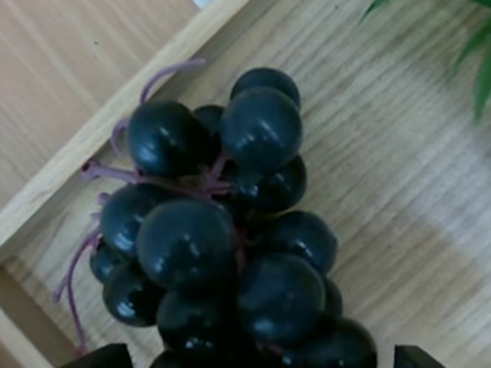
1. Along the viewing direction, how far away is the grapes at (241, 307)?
Approx. 10.4cm.
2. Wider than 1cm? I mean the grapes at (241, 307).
Yes.
